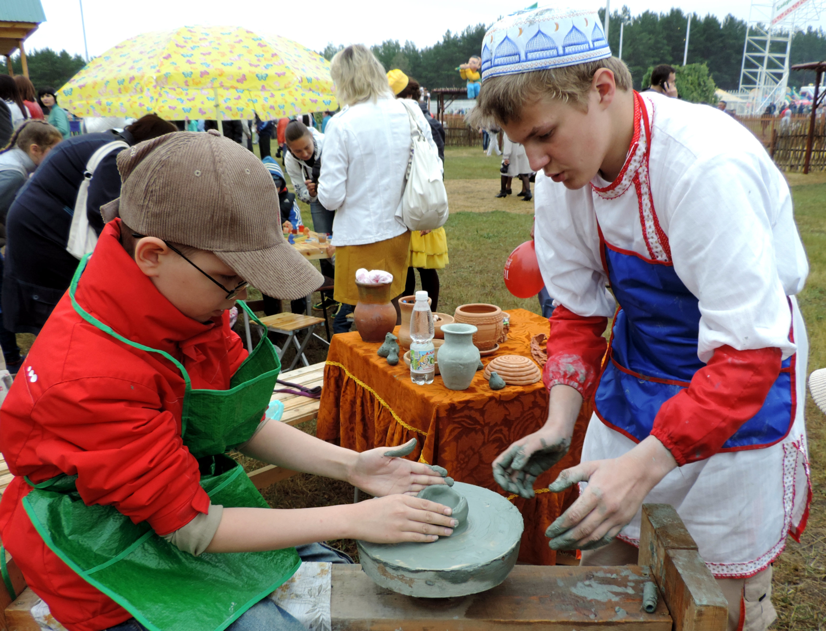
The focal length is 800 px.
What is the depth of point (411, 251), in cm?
263.7
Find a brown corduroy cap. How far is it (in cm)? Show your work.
Location: (211, 208)
Edges: (124, 150), (322, 284)
Size in pixels = √((322 − 124)² + (284 − 150)²) = 239 px
Physical size ≈ 29.9 cm
Depth = focal length × physical size / size in pixels = 800 × 29.9 / 239 = 100.1 cm
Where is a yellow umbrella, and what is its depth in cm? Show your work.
Location: (202, 78)
Edges: (59, 91), (329, 73)
Size in pixels = √((329 − 59)² + (91 − 73)²) = 271 px
Physical size ≈ 91.6 cm
Depth = focal length × physical size / size in pixels = 800 × 91.6 / 271 = 270.4 cm
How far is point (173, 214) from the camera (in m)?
0.992
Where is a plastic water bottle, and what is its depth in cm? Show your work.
Location: (422, 341)
Edges: (421, 291), (422, 384)
Size in pixels = √((422 − 421)² + (384 − 291)²) = 93 px
Physical size ≈ 19.8 cm
Depth = focal length × physical size / size in pixels = 800 × 19.8 / 93 = 170.3 cm
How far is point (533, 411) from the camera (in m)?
1.711
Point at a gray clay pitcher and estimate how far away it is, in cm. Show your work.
Location: (458, 355)
Edges: (457, 389), (459, 324)
Size in pixels = √((459 − 457)² + (389 − 324)²) = 65 px
Physical size ≈ 13.4 cm
Depth = focal length × physical size / size in pixels = 800 × 13.4 / 65 = 164.9 cm
